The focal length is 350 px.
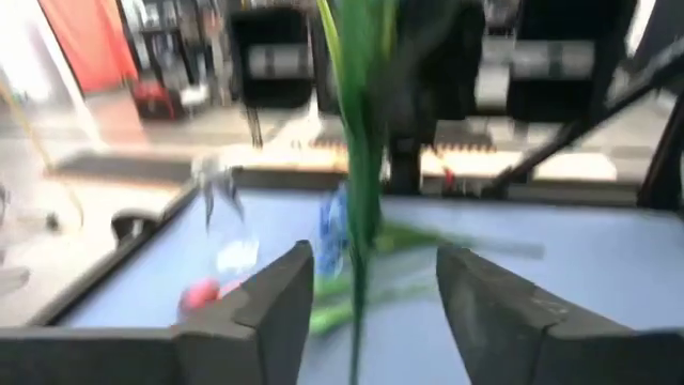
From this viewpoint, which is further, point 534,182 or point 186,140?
point 186,140

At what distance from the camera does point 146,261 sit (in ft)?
1.570

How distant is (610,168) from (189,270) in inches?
27.53

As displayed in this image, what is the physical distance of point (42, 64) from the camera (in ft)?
14.424

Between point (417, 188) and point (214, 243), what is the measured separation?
0.328m

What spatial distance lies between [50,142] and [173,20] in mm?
1777

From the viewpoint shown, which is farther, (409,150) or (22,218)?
(22,218)

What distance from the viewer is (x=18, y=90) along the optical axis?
14.318 feet

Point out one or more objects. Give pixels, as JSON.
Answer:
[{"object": "green stem", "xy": [359, 214]}]

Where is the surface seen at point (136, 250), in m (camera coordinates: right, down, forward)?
(-0.302, 0.080, 0.497)

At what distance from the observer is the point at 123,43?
4622 mm

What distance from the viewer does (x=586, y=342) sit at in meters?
0.049

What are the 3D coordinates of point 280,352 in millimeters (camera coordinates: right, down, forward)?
(-13, 32, 70)

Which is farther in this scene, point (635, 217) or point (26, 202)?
point (26, 202)

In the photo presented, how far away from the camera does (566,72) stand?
0.507 feet

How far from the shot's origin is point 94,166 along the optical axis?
289.2 cm

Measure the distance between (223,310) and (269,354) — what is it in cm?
1.2

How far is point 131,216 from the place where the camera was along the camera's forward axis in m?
0.531
